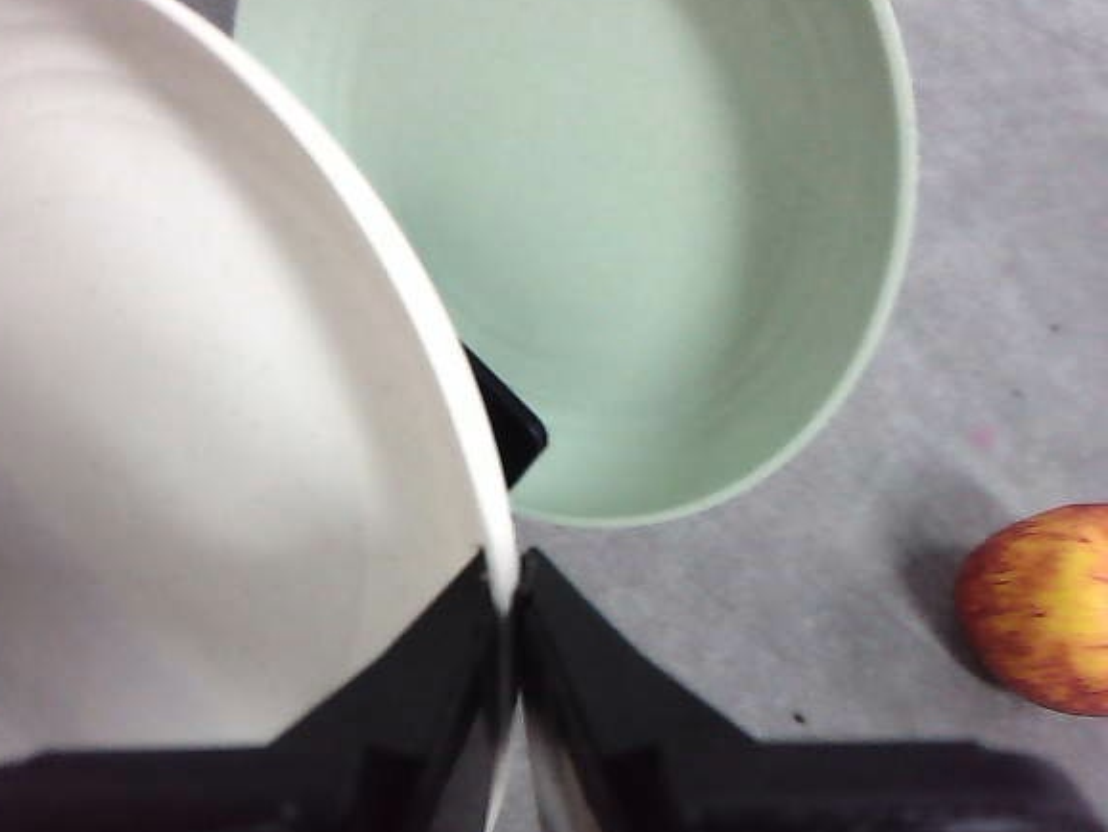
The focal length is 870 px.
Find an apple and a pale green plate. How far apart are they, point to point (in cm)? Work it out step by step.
Apple: pixel (1034, 583), depth ≈ 29.6 cm
Pale green plate: pixel (637, 146), depth ≈ 23.0 cm
Gap across the image ≈ 19.3 cm
Depth gap = 29.6 − 23.0 = 6.6 cm
Straight-line distance = √(gap across the image² + depth gap²) = √(19.3² + 6.6²) = 20.4 cm
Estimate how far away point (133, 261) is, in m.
0.148
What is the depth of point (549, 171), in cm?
24.7
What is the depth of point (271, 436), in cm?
14.7
